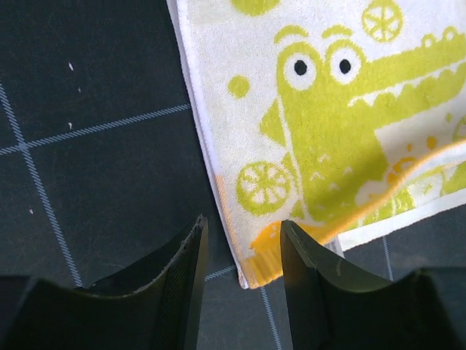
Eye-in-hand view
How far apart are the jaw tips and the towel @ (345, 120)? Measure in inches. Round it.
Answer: 5 inches.
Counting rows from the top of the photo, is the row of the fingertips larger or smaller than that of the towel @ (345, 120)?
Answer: Larger.
